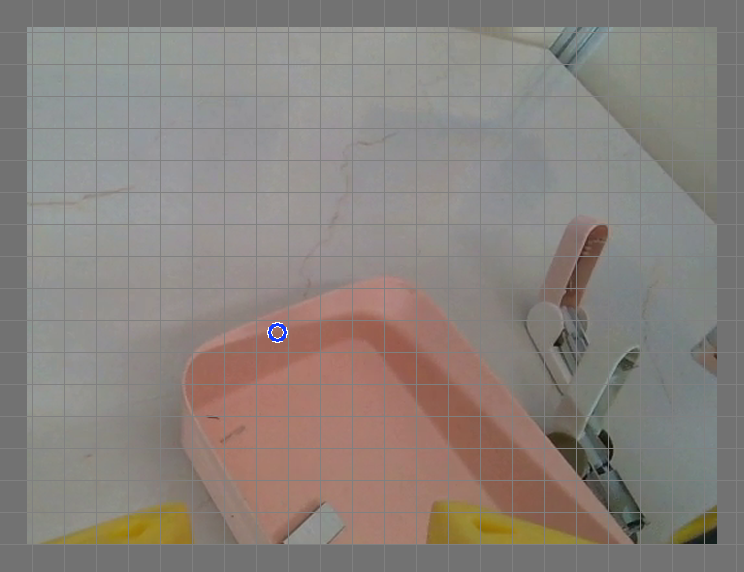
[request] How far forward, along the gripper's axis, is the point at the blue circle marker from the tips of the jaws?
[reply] 12.5 centimetres ahead.
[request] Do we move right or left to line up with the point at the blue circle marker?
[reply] The answer is left.
